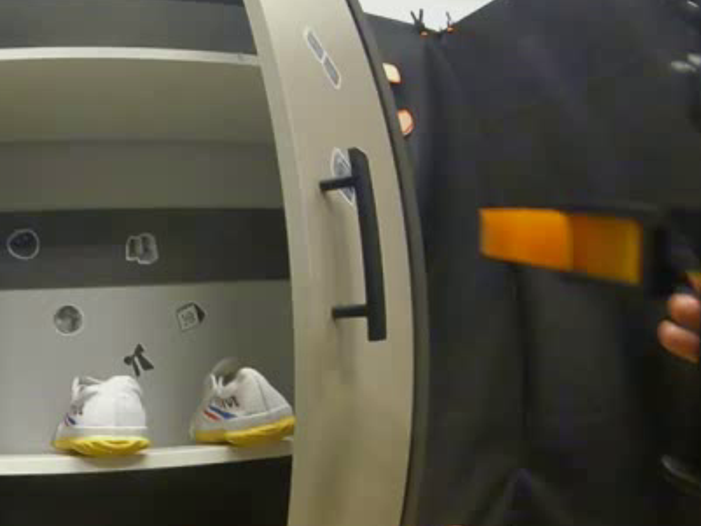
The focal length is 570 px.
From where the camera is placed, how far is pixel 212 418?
1.635ft

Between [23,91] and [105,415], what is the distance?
0.419 m

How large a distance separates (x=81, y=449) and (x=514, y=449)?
115.8 cm

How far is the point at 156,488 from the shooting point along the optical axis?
691mm

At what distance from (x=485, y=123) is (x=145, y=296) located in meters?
0.991

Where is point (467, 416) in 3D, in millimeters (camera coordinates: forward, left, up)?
(1211, -290, -360)

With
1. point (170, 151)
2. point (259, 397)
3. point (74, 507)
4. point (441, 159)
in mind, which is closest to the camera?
point (259, 397)

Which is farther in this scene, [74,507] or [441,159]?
[441,159]

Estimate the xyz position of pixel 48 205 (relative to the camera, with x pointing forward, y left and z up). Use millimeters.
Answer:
(668, 398, 96)

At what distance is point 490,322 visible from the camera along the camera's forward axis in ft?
4.146

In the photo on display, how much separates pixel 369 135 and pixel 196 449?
1.187ft

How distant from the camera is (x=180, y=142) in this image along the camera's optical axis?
2.560 ft

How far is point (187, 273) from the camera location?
0.762m

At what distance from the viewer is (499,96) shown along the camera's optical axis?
1306mm

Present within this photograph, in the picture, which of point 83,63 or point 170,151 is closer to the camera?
point 83,63

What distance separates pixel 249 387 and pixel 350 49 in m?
0.391

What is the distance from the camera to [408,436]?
0.532m

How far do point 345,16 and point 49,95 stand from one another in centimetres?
35.5

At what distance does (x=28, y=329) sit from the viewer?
2.043ft

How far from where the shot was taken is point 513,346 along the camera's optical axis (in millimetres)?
1300

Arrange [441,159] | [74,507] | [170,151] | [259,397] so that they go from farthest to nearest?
1. [441,159]
2. [170,151]
3. [74,507]
4. [259,397]

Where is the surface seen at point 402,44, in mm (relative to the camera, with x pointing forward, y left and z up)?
(1271, -185, 573)

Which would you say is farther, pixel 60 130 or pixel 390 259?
pixel 60 130
